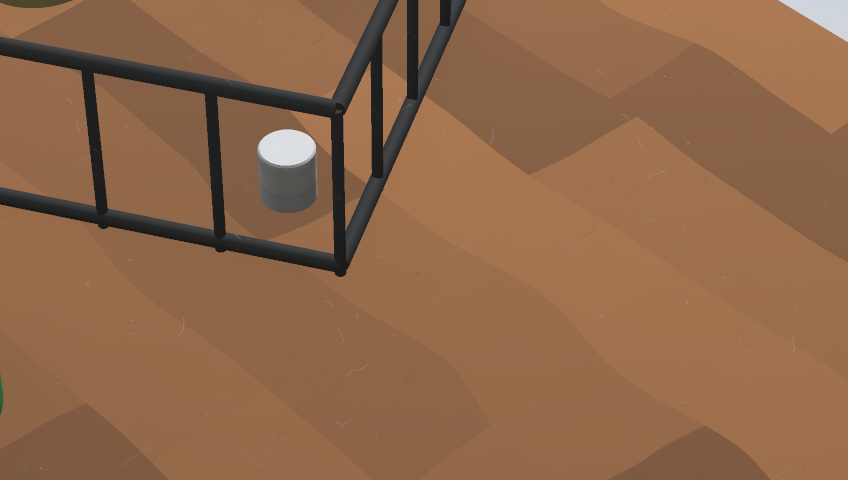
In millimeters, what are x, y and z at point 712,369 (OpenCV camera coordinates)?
(110, 49, 991)

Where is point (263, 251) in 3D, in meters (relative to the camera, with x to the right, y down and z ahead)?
(-0.064, 0.005, 1.028)

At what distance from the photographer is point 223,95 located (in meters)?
0.978

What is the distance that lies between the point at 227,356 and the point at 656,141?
0.214m

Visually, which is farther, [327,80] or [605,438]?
[327,80]

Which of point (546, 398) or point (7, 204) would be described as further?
point (7, 204)

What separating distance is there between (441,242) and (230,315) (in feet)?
0.303

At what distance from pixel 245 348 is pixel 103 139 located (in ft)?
0.454

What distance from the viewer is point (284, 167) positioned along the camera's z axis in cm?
103.6

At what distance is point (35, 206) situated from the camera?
3.436 ft

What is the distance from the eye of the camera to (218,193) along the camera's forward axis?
1015 mm

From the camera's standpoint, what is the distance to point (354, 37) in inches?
44.78

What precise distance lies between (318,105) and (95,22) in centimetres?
20.9

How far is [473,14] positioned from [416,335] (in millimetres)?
202

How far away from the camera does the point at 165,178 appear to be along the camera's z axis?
1069 millimetres

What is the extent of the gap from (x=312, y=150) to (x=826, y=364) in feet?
0.726

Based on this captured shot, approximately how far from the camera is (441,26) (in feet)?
3.708

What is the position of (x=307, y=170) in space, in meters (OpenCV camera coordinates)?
(-0.047, -0.028, 1.042)

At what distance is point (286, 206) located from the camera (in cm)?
105.1

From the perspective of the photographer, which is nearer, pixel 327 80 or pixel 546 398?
pixel 546 398

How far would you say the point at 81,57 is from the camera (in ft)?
3.240
